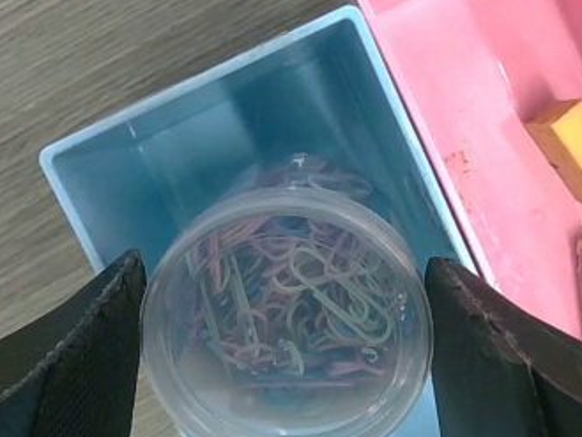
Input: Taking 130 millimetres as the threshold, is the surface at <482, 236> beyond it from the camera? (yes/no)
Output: yes
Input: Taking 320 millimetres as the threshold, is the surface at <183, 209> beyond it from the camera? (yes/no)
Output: no
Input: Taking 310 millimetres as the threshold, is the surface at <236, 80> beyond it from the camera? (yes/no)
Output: no
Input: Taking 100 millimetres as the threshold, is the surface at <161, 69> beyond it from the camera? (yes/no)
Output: yes
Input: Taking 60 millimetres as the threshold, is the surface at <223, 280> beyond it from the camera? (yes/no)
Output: yes
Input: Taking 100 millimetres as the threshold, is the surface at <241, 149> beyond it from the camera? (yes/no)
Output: yes
